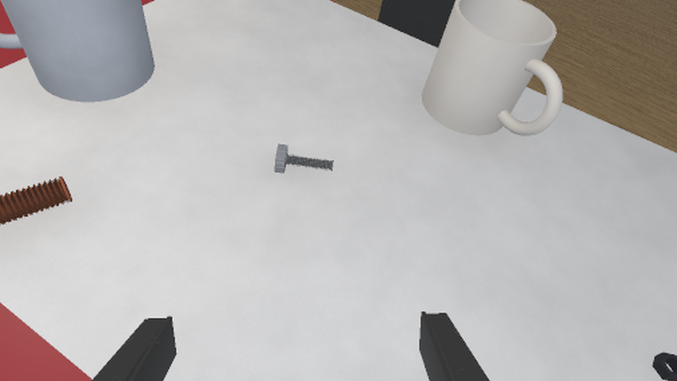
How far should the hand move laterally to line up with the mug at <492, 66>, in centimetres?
Looks like 12.6 cm right.
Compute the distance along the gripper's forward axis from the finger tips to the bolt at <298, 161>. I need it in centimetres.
Roughly 15.5 cm.
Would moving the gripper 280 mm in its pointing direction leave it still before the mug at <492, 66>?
No.
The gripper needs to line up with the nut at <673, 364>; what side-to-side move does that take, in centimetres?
20.2 cm right, more or less.
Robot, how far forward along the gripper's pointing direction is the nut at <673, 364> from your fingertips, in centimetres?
Roughly 7.1 cm.
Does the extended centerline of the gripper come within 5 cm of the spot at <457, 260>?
No.
